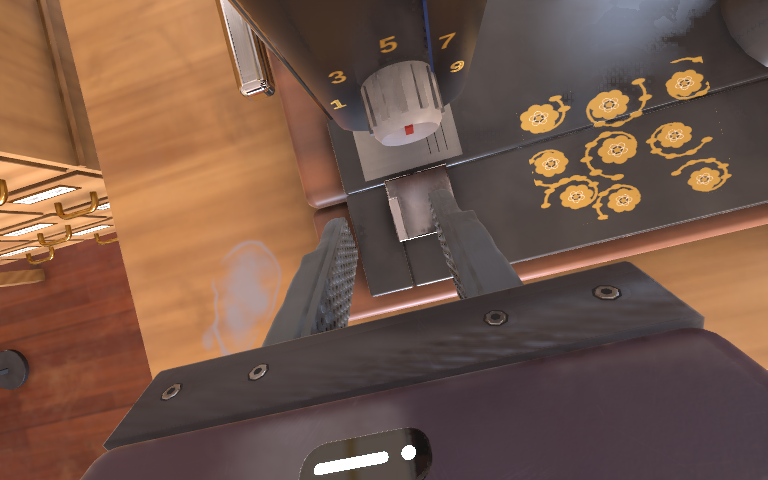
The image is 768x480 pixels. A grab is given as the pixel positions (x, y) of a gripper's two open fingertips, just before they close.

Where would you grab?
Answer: [[376, 226], [422, 214]]

